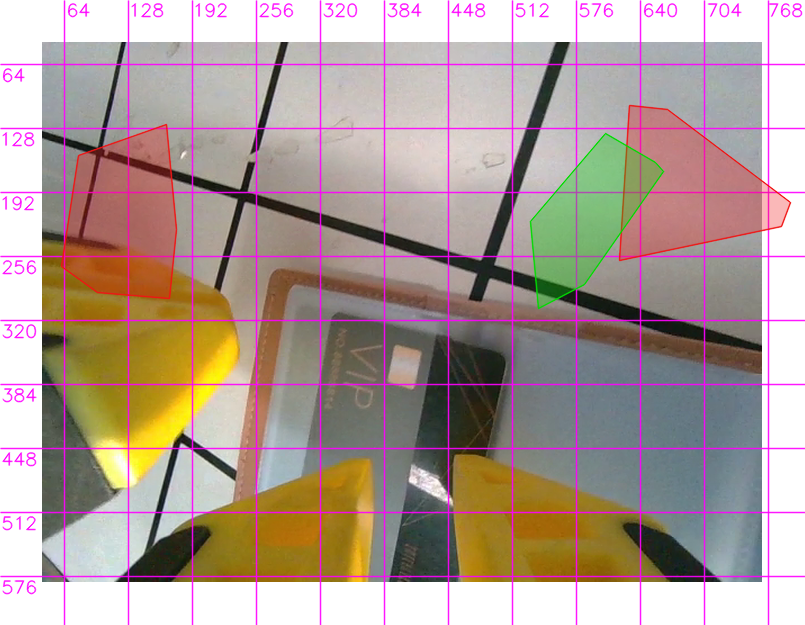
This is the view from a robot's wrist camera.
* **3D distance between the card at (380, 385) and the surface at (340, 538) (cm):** 6.9
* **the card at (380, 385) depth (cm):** 12.9
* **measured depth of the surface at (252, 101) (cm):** 16.7
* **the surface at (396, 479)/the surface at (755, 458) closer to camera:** surface at (755, 458)
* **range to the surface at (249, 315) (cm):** 16.4
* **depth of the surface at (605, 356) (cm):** 10.6
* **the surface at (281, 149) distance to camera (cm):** 16.0
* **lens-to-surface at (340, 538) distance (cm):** 6.1
